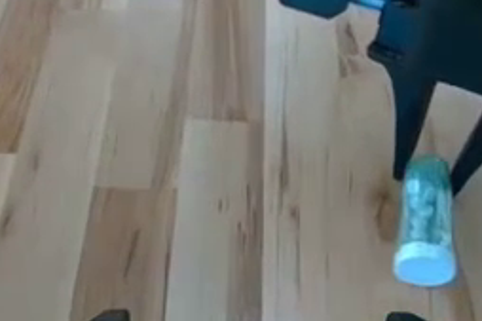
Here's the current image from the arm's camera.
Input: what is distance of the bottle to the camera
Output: 27.1 cm
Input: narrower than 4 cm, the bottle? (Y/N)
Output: Y
